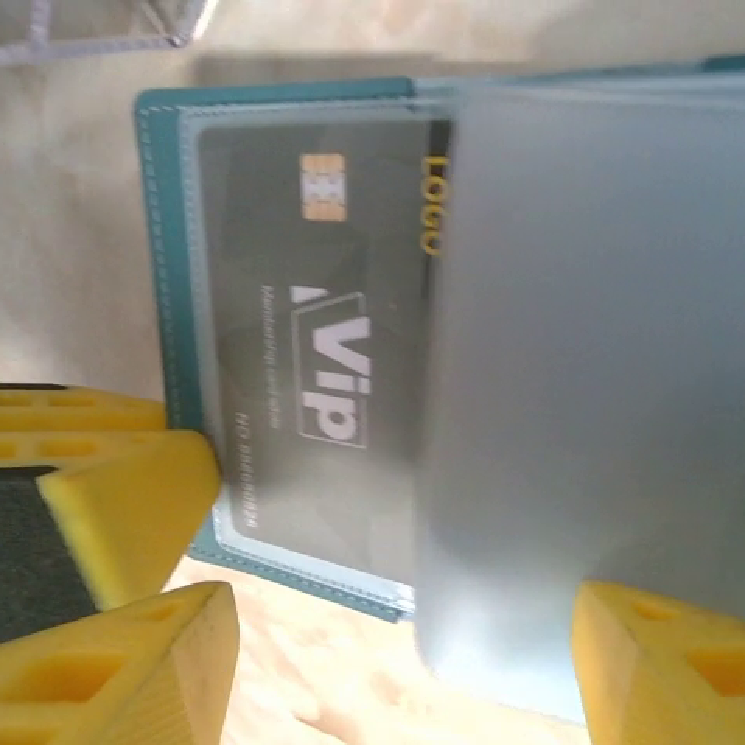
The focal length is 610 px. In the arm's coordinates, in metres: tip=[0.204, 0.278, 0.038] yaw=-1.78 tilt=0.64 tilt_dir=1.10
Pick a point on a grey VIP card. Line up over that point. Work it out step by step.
Grey VIP card: at (324, 213)
Spot straight below the gripper: (459, 561)
Offset right in the picture ≈ -0.031 m
Offset up in the picture ≈ 0.058 m
Picture right, in the arm's axes = (cos(yaw), sin(yaw)) = (cos(-1.78), sin(-1.78)) = (-0.208, -0.978)
Picture up, in the arm's axes = (-sin(yaw), cos(yaw)) = (0.978, -0.208)
Move = offset right * picture right + offset up * picture up = -0.031 * (-0.208, -0.978) + 0.058 * (0.978, -0.208) = (0.063, 0.018) m
Target = tip + move = (0.204, 0.278) + (0.063, 0.018) = (0.267, 0.296) m
Length of the move = sqrt(0.063^2 + 0.018^2) = 0.066 m
Lined up before the move (within 0.02 m)? 0.066 >= 0.02, so no
